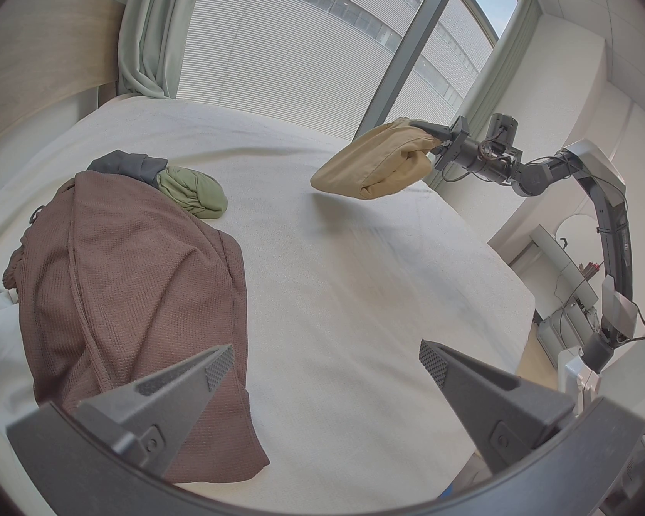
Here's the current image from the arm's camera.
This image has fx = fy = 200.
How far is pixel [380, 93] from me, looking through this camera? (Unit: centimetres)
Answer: 115.0
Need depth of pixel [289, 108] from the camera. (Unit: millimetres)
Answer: 1073
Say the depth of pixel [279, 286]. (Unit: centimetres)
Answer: 26.7
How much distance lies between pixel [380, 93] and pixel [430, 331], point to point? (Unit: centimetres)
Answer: 158.6
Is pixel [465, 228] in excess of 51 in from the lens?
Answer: no
